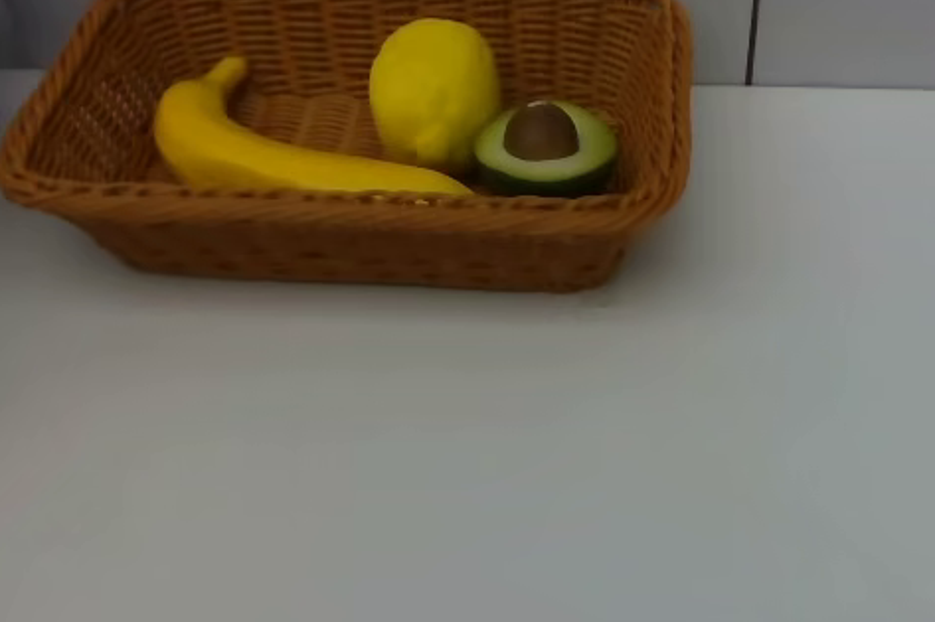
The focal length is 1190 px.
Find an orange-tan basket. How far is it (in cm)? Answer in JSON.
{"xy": [352, 241], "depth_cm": 51.3}
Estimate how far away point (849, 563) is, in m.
0.444
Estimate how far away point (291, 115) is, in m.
0.633
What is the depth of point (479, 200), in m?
0.492
